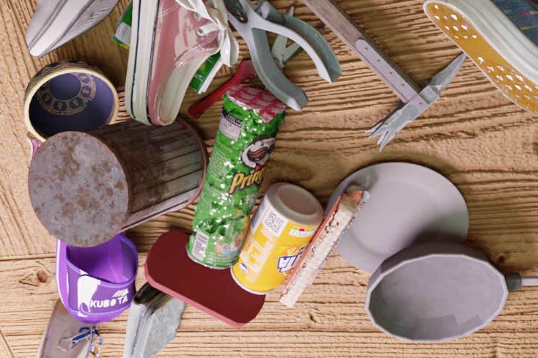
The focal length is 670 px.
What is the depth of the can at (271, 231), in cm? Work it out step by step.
Edges: (302, 187), (249, 292)
Actual size parallel to the image plane: about 15.3 cm
Size in pixels = sqrt((302 - 249)^2 + (292 - 187)^2) = 118 px
Distance from the camera = focal length * actual size / size in pixels = 670 * 15.3 / 118 = 86.9 cm
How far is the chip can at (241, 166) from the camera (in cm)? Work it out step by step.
Edges: (258, 87), (211, 268)
Actual size parallel to the image plane: about 22.4 cm
Size in pixels = sqrt((258 - 211)^2 + (268 - 87)^2) = 187 px
Distance from the camera = focal length * actual size / size in pixels = 670 * 22.4 / 187 = 80.3 cm
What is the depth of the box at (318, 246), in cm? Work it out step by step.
Edges: (361, 185), (283, 304)
Actual size parallel to the image plane: about 18.0 cm
Size in pixels = sqrt((361 - 283)^2 + (304 - 185)^2) = 142 px
Distance from the camera = focal length * actual size / size in pixels = 670 * 18.0 / 142 = 84.9 cm
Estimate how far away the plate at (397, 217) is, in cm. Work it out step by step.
Edges: (335, 249), (466, 204)
Actual size parallel to the image plane: about 17.8 cm
Size in pixels = sqrt((466 - 335)^2 + (249 - 204)^2) = 139 px
Distance from the camera = focal length * actual size / size in pixels = 670 * 17.8 / 139 = 85.8 cm
